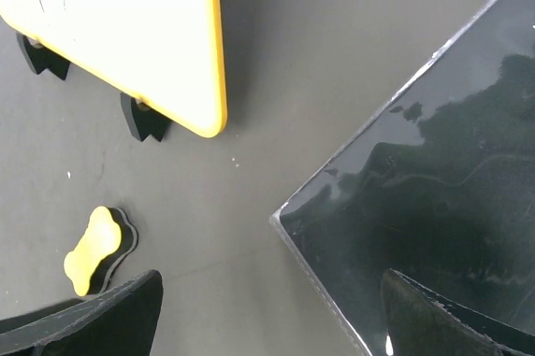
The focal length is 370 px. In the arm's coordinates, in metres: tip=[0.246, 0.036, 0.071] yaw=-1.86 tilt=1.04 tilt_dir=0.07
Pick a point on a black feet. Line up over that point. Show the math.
Black feet: at (40, 58)
Going straight down, the gripper lands at: (326, 271)
Error right in the picture ~ -0.245 m
Error up in the picture ~ 0.171 m
Picture right, in the arm's axes = (cos(yaw), sin(yaw)) = (cos(-1.86), sin(-1.86)) = (-0.285, -0.958)
Picture up, in the arm's axes = (-sin(yaw), cos(yaw)) = (0.958, -0.285)
Move = error right * picture right + error up * picture up = -0.245 * (-0.285, -0.958) + 0.171 * (0.958, -0.285) = (0.234, 0.186) m
Goal = tip + move = (0.246, 0.036) + (0.234, 0.186) = (0.480, 0.222) m
Distance to move = sqrt(0.234**2 + 0.186**2) = 0.299 m
Lined up to begin with (within 0.02 m)? 0.299 >= 0.02, so no
